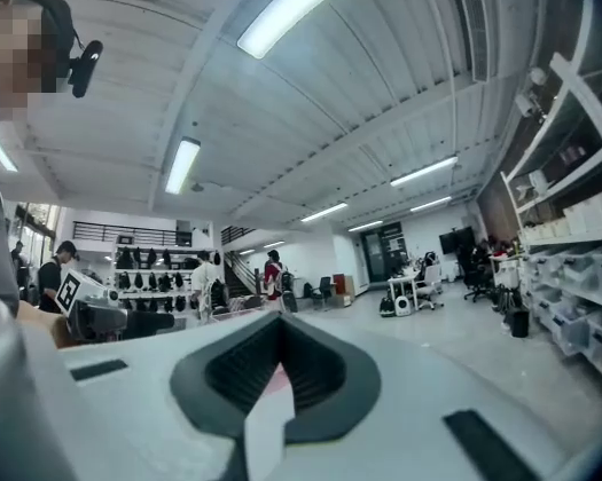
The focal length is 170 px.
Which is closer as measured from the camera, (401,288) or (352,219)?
(401,288)

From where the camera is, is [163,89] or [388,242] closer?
[163,89]

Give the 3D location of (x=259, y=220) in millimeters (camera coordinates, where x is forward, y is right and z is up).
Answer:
(5203, -1268, 615)

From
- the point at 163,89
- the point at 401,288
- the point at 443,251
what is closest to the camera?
the point at 163,89

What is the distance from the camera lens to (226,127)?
1.782 meters

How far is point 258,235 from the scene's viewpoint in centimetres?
594.1

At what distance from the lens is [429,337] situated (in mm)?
2313

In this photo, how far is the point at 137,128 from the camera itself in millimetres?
1308

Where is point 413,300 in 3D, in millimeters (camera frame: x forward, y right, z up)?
(4344, 3119, -1670)

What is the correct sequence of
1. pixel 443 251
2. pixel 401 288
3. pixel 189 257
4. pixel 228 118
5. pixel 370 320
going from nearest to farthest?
pixel 228 118, pixel 189 257, pixel 370 320, pixel 401 288, pixel 443 251

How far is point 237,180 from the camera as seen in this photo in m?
3.023

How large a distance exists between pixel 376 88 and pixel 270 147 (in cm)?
159.6

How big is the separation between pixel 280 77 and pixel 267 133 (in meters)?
0.808

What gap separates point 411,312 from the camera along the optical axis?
3716 millimetres

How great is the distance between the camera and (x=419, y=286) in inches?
165.98

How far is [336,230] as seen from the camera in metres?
6.252

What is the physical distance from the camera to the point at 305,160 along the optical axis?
2.767m

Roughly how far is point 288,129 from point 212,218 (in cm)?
313.7

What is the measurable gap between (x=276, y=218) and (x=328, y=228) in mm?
1835

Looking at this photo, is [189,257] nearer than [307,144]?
No

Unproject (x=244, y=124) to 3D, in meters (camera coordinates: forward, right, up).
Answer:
(1.799, -0.664, 1.432)

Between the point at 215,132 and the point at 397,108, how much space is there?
235.3cm

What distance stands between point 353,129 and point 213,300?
3.144m
